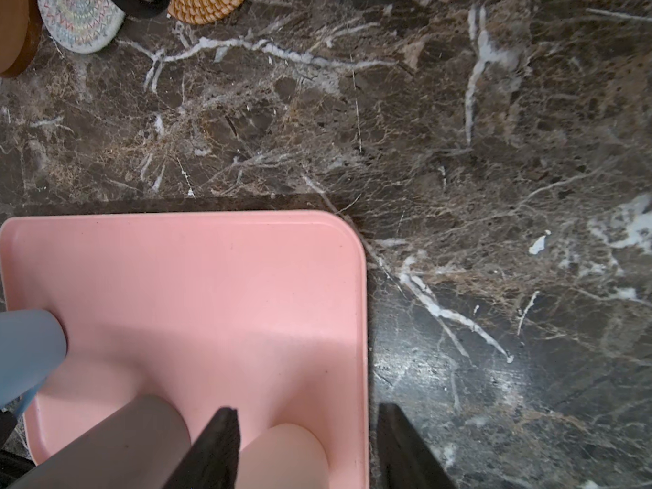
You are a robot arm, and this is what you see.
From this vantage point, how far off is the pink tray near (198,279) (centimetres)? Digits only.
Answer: 26.1
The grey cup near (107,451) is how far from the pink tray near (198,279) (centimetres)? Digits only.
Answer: 13.4
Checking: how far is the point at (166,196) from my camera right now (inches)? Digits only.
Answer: 10.4
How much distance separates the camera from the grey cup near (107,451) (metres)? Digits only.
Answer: 0.233
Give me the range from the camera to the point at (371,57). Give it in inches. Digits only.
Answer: 8.0
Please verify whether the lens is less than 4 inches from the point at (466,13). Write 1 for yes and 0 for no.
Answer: 0
